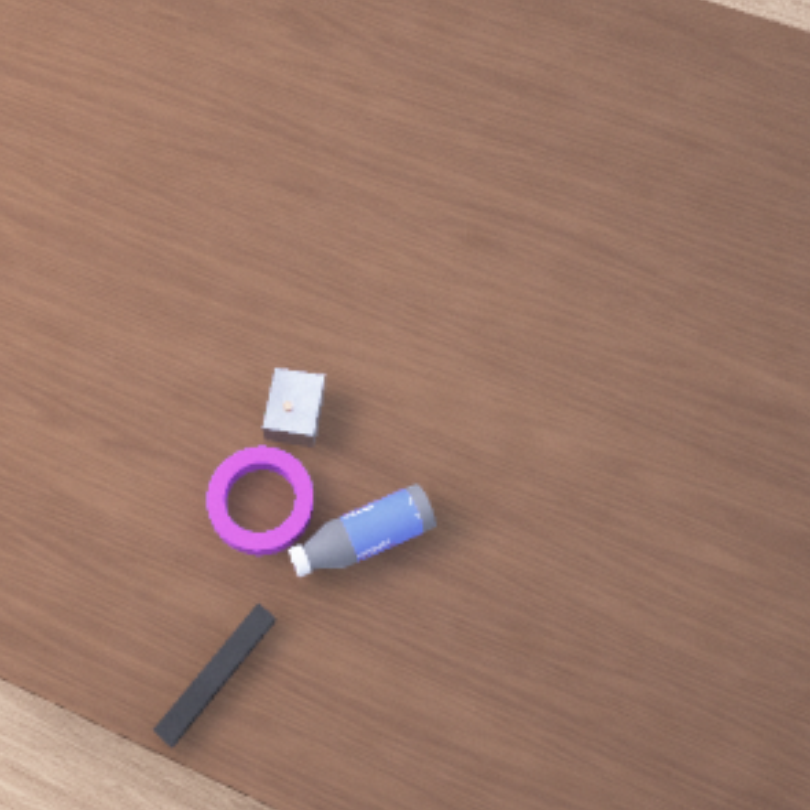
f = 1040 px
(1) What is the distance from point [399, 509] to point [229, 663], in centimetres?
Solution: 22.6 centimetres
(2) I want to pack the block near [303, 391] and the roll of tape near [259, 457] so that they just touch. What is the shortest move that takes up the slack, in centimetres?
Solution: 1.5 centimetres
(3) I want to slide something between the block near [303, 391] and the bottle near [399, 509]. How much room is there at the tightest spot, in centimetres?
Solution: 8.9 centimetres
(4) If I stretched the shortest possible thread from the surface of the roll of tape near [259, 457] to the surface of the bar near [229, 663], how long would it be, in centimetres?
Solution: 5.3 centimetres
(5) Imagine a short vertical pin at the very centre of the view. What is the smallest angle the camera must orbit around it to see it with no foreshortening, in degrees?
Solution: 68 deg
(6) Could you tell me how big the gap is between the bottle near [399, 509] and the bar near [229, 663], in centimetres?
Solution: 4.6 centimetres
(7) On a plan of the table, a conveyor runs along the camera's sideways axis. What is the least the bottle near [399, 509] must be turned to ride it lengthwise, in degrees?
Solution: 25 deg
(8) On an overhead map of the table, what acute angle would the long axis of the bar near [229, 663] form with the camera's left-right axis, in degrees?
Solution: 52 deg
